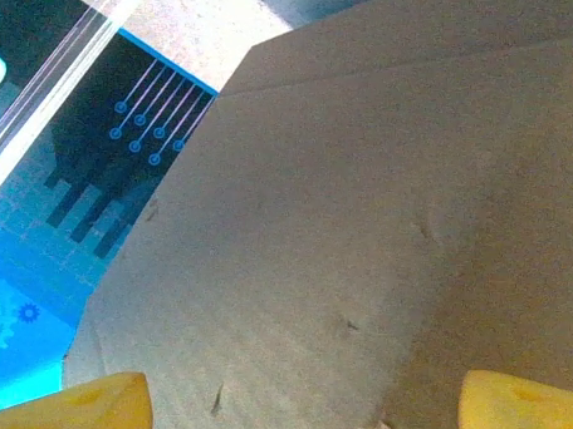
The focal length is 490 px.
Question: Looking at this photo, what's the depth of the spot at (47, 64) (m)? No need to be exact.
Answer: 0.74 m

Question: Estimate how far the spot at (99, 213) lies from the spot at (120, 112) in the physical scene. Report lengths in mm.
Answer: 163 mm

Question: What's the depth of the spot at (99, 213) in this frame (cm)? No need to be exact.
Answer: 76 cm

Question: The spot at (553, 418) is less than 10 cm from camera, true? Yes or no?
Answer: yes

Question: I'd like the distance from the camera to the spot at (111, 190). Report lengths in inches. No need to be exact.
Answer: 30 in

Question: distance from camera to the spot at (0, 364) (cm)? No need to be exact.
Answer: 73 cm

